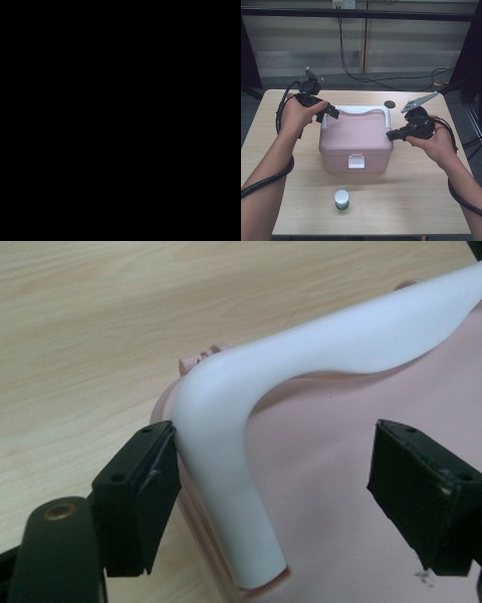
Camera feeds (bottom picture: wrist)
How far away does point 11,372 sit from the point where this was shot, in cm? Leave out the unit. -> 24.2
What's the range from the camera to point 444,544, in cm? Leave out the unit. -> 7.1
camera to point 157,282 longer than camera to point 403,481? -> yes
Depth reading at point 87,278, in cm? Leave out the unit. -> 27.6
